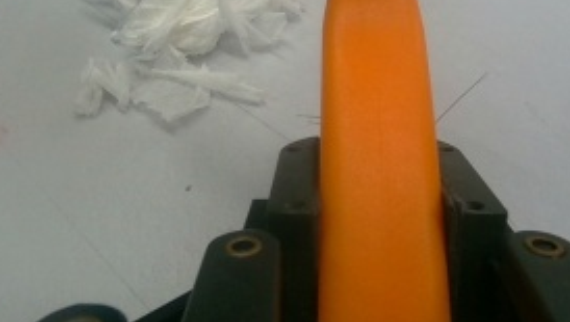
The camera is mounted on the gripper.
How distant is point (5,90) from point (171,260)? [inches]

6.0 in.

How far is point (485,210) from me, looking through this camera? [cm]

7.3 cm.

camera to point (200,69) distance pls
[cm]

24.6 cm.

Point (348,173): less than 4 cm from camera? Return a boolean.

False

